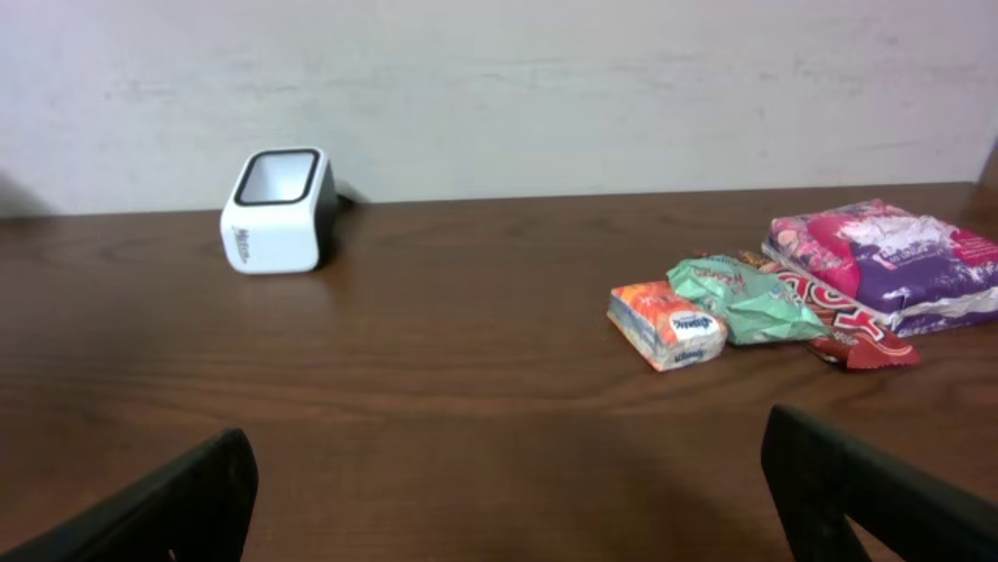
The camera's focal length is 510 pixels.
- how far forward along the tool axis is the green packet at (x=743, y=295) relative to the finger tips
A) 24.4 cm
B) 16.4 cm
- A)
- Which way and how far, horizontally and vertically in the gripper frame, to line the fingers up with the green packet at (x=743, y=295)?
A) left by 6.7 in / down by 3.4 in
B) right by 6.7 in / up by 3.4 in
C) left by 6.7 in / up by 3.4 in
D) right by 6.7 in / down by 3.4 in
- D)
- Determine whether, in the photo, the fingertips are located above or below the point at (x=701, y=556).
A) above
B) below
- A)
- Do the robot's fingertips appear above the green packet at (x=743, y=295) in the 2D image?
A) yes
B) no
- B)
